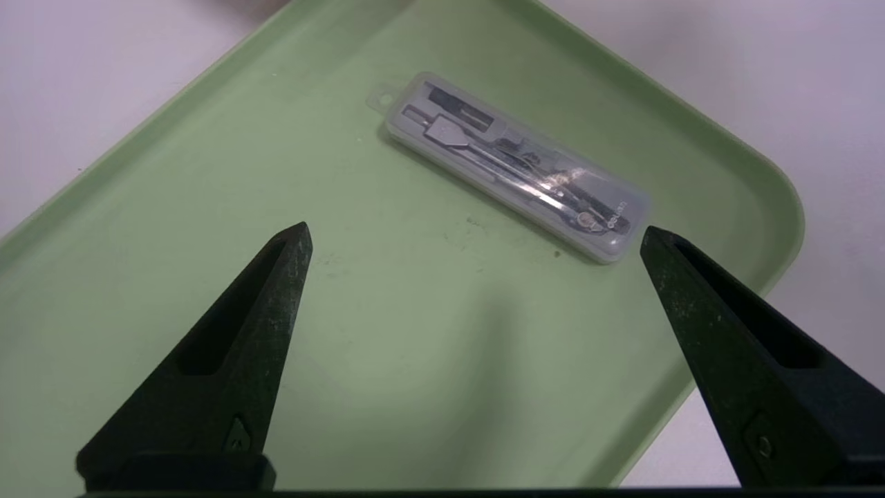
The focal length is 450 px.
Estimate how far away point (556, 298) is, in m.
0.198
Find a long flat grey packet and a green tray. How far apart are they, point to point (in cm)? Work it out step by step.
Long flat grey packet: at (515, 167), depth ≈ 20.4 cm
Green tray: at (207, 207), depth ≈ 21.9 cm
Gap in the image plane ≈ 15.1 cm
Depth gap = 21.9 - 20.4 = 1.5 cm
Straight-line distance = sqrt(gap in the image plane^2 + depth gap^2) = sqrt(15.1^2 + 1.5^2) = 15.2 cm
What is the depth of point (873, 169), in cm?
20.9
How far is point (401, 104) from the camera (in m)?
0.213
